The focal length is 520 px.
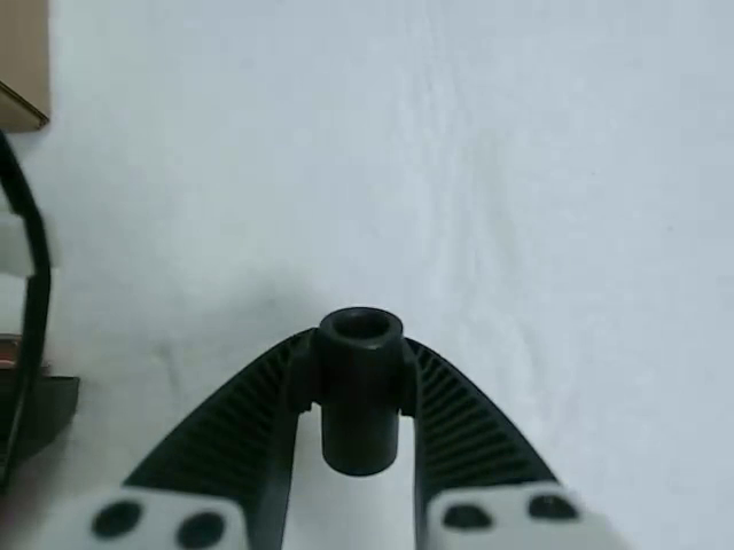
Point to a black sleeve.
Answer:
[360, 338]

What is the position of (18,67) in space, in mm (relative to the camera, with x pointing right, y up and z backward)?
(-108, 63, -156)

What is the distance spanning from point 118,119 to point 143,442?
104 millimetres

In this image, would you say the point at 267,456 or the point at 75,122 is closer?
the point at 267,456

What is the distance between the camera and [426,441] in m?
0.094

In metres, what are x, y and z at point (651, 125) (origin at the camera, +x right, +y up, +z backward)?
(0.090, 0.049, -0.169)

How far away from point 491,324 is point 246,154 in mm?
96

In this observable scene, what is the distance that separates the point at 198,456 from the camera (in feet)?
0.289

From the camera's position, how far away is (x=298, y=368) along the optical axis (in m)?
0.115

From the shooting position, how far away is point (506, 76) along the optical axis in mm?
172

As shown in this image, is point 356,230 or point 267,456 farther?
point 356,230

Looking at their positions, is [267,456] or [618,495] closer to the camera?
[267,456]

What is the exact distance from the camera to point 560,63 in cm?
17.3

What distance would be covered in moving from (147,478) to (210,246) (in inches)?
3.65

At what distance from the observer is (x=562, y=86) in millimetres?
172

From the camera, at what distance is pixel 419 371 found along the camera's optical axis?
11.5 centimetres

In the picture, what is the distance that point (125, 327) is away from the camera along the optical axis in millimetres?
161

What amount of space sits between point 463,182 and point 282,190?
59 mm
